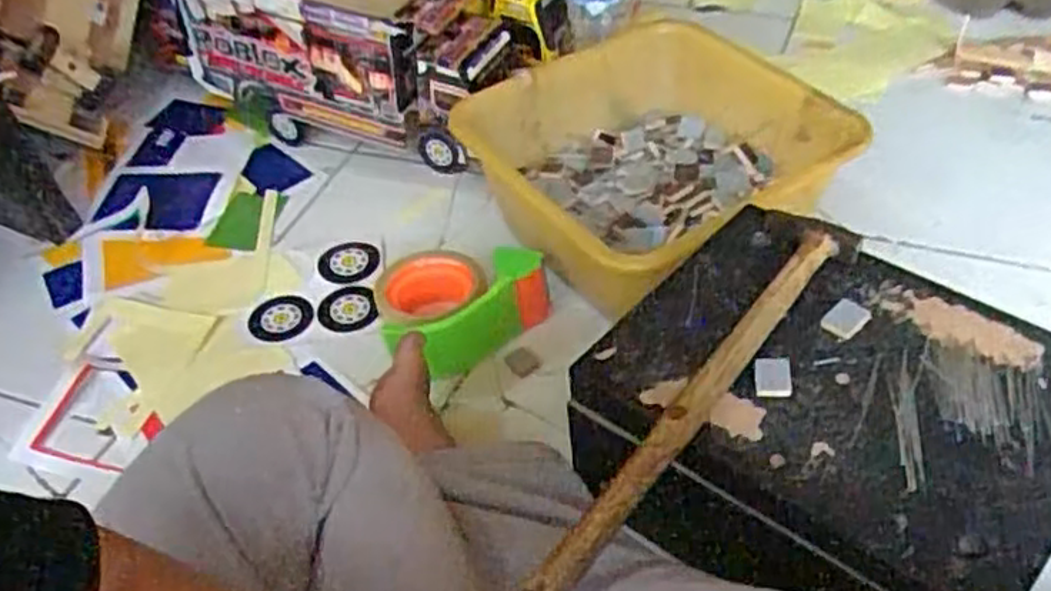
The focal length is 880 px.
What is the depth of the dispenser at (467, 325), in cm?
75.2
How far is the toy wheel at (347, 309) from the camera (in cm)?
79.5
